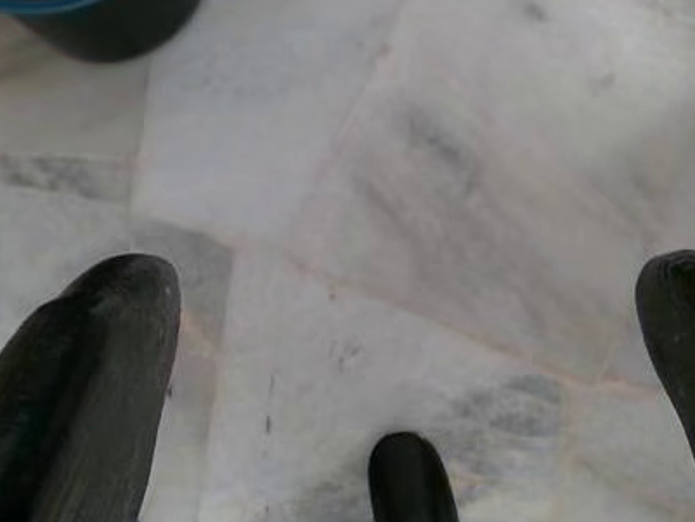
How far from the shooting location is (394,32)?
0.719 m

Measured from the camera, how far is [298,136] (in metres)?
0.714

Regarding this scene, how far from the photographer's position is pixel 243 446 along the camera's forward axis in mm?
670

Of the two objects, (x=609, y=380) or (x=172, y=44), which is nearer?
(x=609, y=380)

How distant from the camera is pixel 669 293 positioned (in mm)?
94

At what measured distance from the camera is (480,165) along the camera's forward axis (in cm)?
68.6

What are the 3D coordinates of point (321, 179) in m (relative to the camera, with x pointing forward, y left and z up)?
(0.703, 0.027, 0.082)

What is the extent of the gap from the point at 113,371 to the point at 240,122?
2.230 feet

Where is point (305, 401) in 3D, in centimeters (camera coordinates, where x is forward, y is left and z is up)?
(67.0, 4.1, -13.3)

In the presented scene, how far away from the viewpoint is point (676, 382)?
0.308ft

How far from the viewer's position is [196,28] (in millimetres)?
753

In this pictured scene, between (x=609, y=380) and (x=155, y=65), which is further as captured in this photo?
(x=155, y=65)

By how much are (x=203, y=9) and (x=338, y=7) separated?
15.3 cm

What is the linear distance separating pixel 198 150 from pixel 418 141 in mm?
230

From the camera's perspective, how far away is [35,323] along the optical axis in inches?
2.80

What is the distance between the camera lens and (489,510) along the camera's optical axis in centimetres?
63.4

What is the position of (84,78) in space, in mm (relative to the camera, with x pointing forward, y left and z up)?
(768, 299, 206)

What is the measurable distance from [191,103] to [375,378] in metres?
0.348

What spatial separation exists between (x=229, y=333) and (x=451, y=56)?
35.7 centimetres

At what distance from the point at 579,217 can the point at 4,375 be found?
655mm
